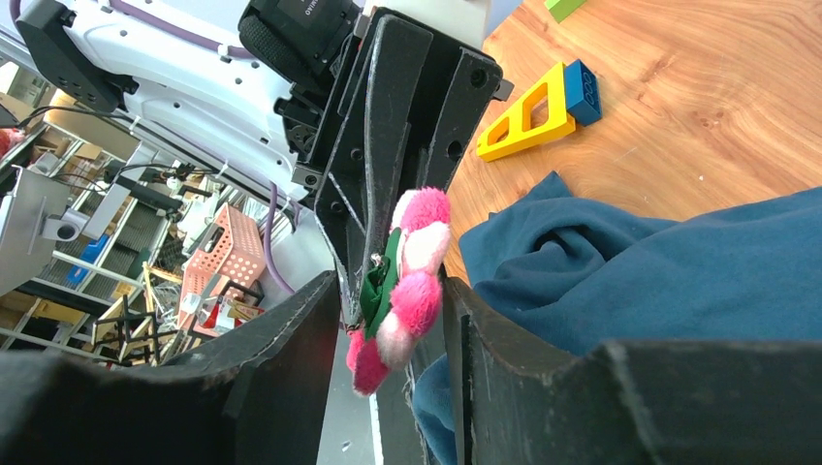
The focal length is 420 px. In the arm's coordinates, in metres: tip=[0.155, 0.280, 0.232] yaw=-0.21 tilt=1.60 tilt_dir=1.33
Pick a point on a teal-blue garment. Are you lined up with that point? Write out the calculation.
Teal-blue garment: at (594, 273)
Going straight down, the gripper lands at: (390, 280)
Error right in the picture ≈ 0.045 m
Error up in the picture ≈ 0.028 m
Picture right, in the arm's axes = (cos(yaw), sin(yaw)) = (cos(-0.21), sin(-0.21)) = (0.978, -0.208)
Picture up, in the arm's axes = (-sin(yaw), cos(yaw)) = (0.208, 0.978)
Move = error right × picture right + error up × picture up = 0.045 × (0.978, -0.208) + 0.028 × (0.208, 0.978) = (0.050, 0.018) m
Goal = tip + move = (0.155, 0.280) + (0.050, 0.018) = (0.205, 0.298) m
Distance to move = √(0.050² + 0.018²) = 0.053 m
Lined up (within 0.02 m)? 0.053 ≥ 0.02, so no
